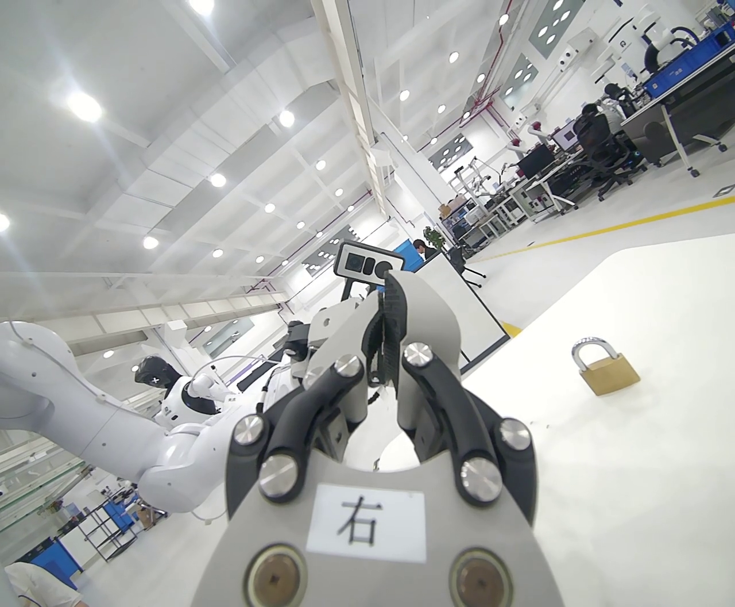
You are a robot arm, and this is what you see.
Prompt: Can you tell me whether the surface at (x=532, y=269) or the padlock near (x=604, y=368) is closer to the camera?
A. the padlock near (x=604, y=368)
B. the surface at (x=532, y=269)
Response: A

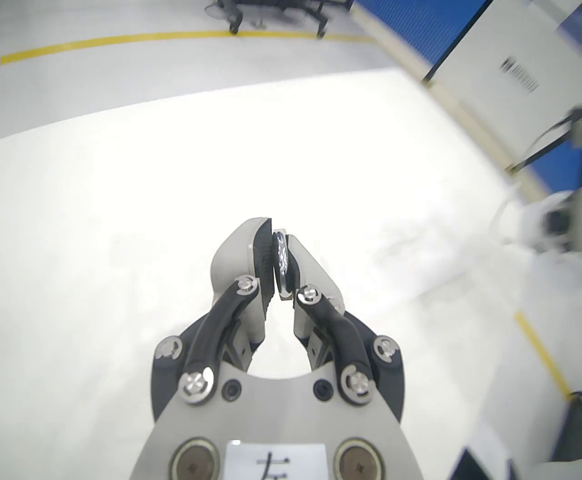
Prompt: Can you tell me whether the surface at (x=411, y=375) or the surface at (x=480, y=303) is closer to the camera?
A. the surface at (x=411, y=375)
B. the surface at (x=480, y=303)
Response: A

